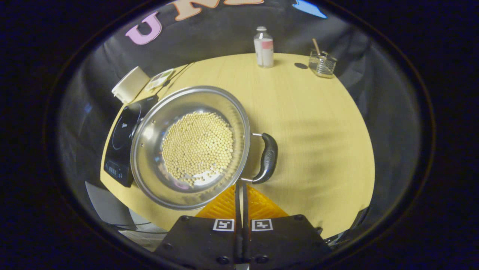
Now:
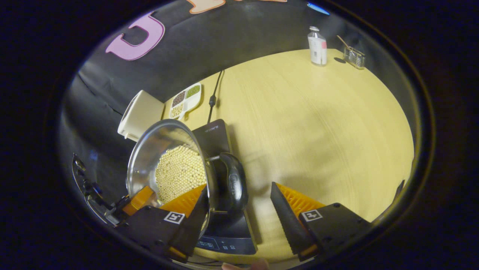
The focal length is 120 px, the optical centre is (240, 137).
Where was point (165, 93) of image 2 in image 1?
[154, 71]
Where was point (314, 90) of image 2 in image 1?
[229, 85]
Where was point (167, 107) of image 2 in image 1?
[149, 81]
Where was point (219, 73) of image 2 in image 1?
[188, 64]
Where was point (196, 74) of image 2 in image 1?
[175, 62]
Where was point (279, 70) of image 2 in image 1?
[223, 68]
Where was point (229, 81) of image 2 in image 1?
[189, 72]
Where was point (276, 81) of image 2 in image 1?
[211, 76]
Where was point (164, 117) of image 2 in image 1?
[144, 87]
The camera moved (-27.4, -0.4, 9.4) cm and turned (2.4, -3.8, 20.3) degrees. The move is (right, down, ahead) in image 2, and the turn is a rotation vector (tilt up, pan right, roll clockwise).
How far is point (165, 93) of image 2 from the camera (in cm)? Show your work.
In image 1: (154, 71)
Lens distortion: too large to triangulate
Depth ≈ 42.5 cm
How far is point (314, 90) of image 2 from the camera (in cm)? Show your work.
In image 1: (229, 85)
Lens distortion: too large to triangulate
Depth ≈ 25.8 cm
